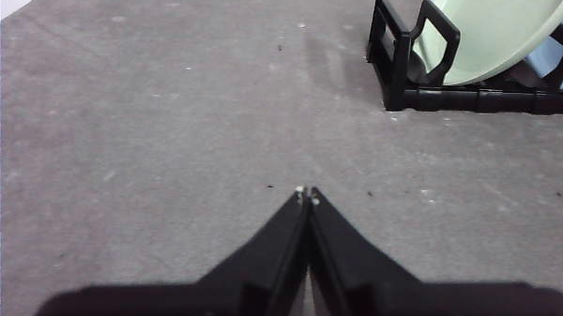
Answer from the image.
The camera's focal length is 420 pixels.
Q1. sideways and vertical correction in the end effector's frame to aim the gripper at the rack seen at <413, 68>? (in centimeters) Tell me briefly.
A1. You'd move 10.6 centimeters to the right and 3.4 centimeters down.

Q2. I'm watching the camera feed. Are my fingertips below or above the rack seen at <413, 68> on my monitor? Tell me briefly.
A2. In the picture, the fingertips are below the rack seen at <413, 68>.

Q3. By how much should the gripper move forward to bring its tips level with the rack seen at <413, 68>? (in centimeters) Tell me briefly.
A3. About 30.2 centimeters, forward only.

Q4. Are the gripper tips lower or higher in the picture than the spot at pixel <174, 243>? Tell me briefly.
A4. In the picture, the gripper tips appear higher than the spot at pixel <174, 243>.

